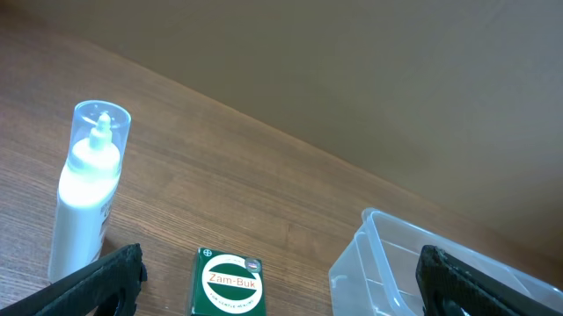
**Question:** Q: how far are the fingertips from the bottle?
**Answer:** 0.126 meters

